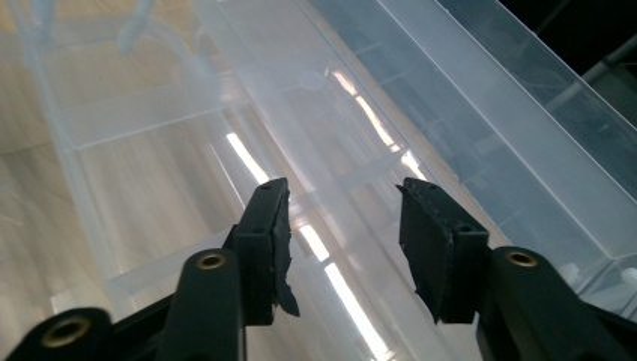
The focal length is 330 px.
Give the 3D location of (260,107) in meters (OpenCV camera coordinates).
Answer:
(-0.062, -0.081, 0.355)

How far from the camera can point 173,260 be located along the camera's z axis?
262 mm

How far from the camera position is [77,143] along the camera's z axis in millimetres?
291

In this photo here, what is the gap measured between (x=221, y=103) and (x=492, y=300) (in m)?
0.330

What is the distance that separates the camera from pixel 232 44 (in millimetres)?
392

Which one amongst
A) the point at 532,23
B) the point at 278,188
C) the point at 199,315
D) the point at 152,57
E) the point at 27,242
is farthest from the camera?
the point at 532,23

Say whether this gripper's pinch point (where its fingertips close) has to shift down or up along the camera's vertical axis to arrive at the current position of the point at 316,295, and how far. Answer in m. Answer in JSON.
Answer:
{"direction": "down", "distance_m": 0.088}

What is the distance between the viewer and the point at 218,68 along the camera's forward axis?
0.369m

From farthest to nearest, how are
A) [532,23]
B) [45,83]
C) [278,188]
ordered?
[532,23]
[45,83]
[278,188]

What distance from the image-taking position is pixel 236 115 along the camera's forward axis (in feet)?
1.129

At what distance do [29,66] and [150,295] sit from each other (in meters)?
0.263

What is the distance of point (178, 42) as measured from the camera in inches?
14.78

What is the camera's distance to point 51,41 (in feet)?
1.110

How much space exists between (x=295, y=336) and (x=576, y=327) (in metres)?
0.236

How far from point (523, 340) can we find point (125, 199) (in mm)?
299

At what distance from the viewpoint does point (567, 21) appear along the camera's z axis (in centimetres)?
151.6

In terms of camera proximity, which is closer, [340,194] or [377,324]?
[377,324]

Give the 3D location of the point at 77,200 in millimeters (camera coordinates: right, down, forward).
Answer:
(-199, 16, 268)

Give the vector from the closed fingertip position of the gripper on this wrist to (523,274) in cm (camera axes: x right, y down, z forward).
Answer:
(3.0, 0.9, -5.1)

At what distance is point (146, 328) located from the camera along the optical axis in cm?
6.1

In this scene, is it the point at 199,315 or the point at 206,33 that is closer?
the point at 199,315

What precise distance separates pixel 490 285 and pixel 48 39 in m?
0.450

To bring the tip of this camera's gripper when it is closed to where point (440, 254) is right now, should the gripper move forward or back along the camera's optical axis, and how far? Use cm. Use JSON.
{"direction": "back", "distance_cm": 3.8}

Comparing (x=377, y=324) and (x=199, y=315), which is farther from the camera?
(x=377, y=324)

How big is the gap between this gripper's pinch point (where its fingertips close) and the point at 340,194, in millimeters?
213

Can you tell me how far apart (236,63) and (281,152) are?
0.425 ft

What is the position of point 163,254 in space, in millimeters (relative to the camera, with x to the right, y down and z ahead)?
(-125, 59, 262)
